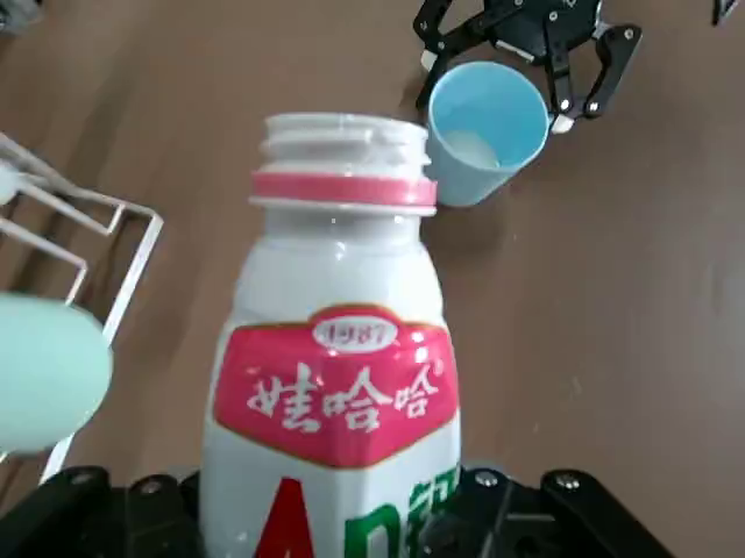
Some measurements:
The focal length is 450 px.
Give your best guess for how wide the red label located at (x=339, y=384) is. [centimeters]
2.7 cm

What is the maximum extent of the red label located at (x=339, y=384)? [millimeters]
47 mm

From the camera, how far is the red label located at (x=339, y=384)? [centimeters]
7.7 cm

